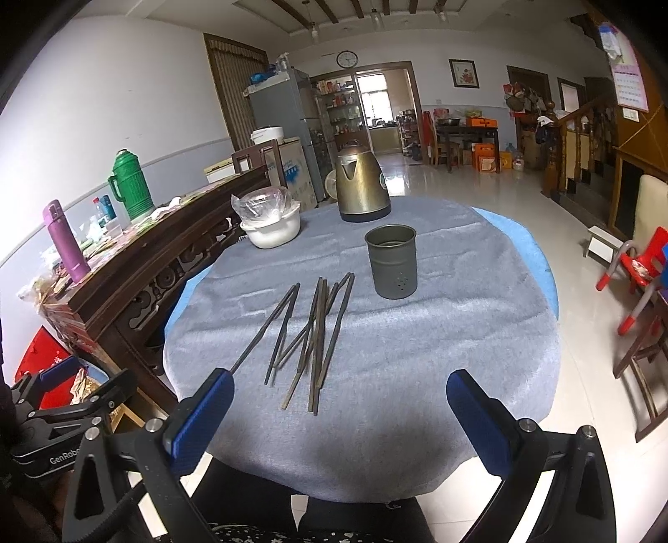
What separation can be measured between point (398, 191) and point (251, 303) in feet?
9.058

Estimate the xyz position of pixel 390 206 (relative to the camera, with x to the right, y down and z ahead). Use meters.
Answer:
(0.152, -0.256, 0.707)

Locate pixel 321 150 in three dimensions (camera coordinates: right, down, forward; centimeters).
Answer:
(-21.0, -184.8, 293.9)

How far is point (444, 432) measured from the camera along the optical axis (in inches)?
8.73

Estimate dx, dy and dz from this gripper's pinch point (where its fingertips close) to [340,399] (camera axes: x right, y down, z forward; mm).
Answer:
(2, 86, 154)

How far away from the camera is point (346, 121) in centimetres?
378.3

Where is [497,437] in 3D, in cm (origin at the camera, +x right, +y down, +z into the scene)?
(5.1, 4.6, 6.2)

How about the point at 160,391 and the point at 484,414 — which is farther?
the point at 160,391

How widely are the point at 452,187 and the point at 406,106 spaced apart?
229.7 centimetres

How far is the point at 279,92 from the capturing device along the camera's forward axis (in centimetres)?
220.1

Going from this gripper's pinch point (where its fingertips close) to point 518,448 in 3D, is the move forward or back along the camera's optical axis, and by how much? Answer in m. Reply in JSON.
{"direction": "back", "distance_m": 0.077}

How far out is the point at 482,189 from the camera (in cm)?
248.5

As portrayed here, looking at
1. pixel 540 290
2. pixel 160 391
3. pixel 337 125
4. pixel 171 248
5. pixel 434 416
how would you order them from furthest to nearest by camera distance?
pixel 337 125, pixel 171 248, pixel 160 391, pixel 540 290, pixel 434 416

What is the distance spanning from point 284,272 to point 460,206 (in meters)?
0.529

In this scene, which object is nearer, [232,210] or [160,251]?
[160,251]

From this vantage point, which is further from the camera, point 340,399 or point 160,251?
point 160,251

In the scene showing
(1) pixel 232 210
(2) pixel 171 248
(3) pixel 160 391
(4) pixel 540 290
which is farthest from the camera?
(1) pixel 232 210

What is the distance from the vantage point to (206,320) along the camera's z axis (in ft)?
1.546

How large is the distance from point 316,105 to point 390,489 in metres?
3.919

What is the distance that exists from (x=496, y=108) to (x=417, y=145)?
173.9 cm

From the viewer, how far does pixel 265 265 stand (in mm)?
605

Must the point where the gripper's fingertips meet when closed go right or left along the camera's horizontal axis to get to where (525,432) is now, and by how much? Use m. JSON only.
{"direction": "right", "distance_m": 0.059}

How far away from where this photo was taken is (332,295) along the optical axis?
441 mm

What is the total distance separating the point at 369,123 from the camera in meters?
3.971

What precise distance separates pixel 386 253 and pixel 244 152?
1682 mm

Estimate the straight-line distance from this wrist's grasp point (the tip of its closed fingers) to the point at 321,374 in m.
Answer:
0.199

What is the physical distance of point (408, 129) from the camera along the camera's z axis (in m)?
3.912
